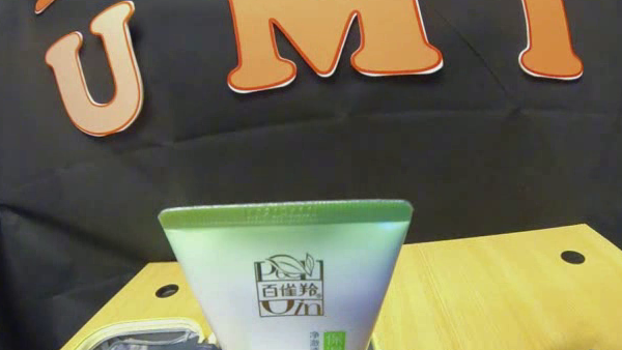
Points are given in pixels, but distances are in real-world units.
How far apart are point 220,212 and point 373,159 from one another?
55.1 cm

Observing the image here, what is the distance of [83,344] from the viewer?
363mm

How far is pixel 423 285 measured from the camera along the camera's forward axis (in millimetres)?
525

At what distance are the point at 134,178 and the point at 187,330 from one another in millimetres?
407

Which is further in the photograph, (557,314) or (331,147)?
(331,147)

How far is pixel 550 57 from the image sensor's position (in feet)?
1.564

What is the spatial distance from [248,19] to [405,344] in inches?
24.76

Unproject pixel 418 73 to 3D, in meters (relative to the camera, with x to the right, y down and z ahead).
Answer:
(0.181, -0.204, 0.527)

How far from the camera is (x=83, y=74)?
0.570 metres

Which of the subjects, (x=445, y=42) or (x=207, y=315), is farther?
(x=445, y=42)

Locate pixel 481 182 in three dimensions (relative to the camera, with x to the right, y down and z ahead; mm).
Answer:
(338, 5, 601)

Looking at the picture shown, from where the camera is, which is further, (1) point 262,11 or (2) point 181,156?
(2) point 181,156

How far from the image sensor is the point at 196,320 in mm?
518

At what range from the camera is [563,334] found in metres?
0.313

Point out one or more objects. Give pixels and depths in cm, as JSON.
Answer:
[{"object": "green-white tube", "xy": [291, 308], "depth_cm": 7.1}]

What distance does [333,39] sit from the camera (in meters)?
0.513

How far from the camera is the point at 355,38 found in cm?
51.2

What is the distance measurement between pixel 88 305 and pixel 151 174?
504mm
